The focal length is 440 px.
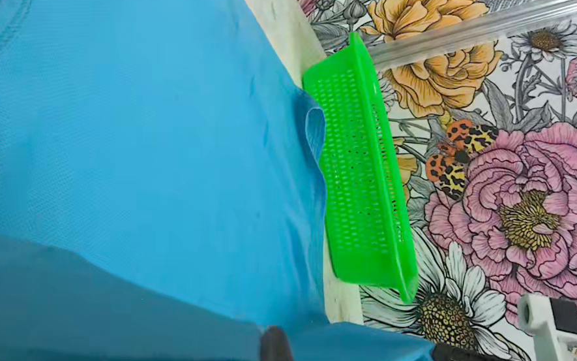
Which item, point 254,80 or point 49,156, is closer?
point 49,156

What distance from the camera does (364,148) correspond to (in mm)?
619

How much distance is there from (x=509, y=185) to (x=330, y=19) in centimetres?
44.4

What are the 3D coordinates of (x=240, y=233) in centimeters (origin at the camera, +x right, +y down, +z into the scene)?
(-4.2, 3.9, 37.5)

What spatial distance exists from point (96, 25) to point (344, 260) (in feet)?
1.568

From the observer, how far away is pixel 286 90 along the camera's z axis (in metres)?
0.540

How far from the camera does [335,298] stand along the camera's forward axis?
0.643m

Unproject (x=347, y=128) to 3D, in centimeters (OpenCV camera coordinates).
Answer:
(8.2, -7.3, 63.5)

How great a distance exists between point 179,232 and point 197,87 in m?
0.111

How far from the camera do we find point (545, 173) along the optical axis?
821 mm

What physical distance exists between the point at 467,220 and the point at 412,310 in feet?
0.602

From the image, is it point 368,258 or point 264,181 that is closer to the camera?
point 264,181

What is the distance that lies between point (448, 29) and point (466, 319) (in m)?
0.528

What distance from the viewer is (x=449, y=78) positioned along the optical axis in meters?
0.923

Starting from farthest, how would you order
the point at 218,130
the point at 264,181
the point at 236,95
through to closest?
the point at 264,181
the point at 236,95
the point at 218,130

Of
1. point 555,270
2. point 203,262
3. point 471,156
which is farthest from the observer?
point 471,156

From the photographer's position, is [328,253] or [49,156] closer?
[49,156]

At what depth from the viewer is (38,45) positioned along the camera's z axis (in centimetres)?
19.6

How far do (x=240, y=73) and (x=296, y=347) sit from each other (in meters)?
0.243

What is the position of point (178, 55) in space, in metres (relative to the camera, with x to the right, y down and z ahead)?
(-0.084, -0.089, 0.317)

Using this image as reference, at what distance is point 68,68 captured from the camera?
0.700ft

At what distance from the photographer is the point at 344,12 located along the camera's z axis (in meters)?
0.846

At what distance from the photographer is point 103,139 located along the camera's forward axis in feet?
0.764
